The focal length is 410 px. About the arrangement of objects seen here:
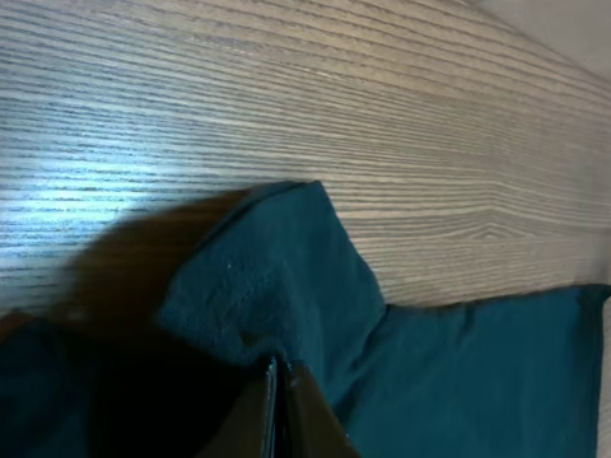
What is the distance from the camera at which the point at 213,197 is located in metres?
0.185

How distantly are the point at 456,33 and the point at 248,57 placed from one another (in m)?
0.182

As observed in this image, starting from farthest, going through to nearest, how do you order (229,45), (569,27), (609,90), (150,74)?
(609,90), (569,27), (229,45), (150,74)

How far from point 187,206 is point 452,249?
0.202 meters

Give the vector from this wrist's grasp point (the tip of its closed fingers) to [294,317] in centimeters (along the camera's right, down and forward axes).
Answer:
(0.2, 0.5, 8.6)

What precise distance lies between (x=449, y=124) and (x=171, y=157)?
20.8cm

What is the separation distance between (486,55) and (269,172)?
0.229 meters

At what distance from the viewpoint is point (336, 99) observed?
0.758 ft

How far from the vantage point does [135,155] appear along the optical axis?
16.3 cm

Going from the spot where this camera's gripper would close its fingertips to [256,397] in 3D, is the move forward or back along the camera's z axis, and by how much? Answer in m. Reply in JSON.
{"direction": "back", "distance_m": 0.024}

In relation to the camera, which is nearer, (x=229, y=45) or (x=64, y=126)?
(x=64, y=126)

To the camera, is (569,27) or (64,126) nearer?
(64,126)

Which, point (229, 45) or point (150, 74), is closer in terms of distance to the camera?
point (150, 74)

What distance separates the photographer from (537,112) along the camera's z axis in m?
0.384

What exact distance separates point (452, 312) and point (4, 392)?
26.4 centimetres

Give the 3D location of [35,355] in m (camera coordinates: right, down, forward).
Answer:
(-0.094, 0.044, 0.137)

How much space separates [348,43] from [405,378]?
8.00 inches

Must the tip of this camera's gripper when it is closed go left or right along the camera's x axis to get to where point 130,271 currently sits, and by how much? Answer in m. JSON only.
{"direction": "left", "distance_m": 0.064}

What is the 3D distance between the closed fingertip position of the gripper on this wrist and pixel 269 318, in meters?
0.080

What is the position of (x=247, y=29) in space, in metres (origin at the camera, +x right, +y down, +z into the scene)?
(-0.028, -0.095, 0.195)

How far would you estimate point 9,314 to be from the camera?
0.449ft

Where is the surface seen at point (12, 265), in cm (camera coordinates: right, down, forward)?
(-10.2, 1.3, 13.7)

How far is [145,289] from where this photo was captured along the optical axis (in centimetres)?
16.6

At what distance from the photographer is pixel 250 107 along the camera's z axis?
196 millimetres

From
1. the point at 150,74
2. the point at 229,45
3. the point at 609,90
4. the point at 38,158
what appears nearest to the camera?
the point at 38,158

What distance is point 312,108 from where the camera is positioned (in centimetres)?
22.0

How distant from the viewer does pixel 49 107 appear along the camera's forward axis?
0.144 metres
